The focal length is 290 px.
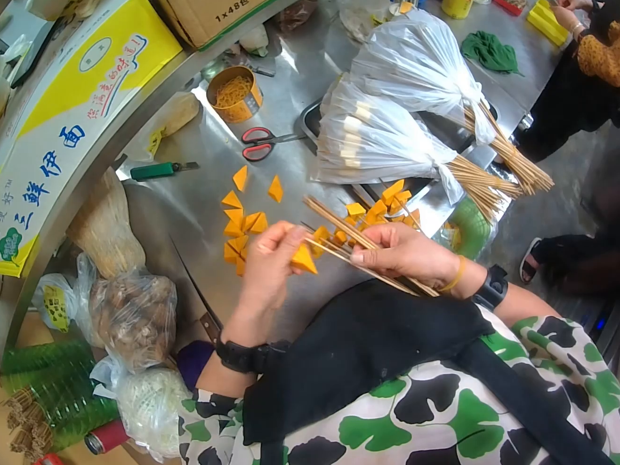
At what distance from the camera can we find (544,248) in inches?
46.37

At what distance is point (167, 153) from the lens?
2.184 ft

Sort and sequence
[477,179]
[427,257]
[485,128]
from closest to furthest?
[427,257], [485,128], [477,179]

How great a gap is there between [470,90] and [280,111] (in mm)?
413

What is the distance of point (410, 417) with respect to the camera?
0.17 m

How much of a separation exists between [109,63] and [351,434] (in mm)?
470

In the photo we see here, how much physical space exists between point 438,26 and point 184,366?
81.8 cm

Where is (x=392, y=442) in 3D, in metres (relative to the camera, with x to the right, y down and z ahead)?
(0.055, 0.146, 0.153)

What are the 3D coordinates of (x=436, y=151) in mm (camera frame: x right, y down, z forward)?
(213, -136, 439)

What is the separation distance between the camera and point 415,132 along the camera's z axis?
1.412 feet

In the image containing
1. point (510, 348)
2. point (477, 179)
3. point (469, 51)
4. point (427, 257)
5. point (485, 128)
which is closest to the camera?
point (510, 348)

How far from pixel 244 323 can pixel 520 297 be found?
0.34 metres

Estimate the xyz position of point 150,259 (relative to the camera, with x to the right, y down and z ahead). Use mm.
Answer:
(-390, 70, 626)

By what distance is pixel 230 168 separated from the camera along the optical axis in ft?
2.02

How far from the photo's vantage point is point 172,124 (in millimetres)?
634

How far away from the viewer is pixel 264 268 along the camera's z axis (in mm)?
324

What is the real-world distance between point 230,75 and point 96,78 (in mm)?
399

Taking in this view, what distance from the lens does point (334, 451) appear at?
0.17m

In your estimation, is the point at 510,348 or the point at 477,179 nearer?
the point at 510,348

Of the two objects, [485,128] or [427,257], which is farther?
[485,128]

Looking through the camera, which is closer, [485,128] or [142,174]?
[485,128]

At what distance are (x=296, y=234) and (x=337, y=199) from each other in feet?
0.86

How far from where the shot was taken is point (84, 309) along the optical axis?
1.690 feet
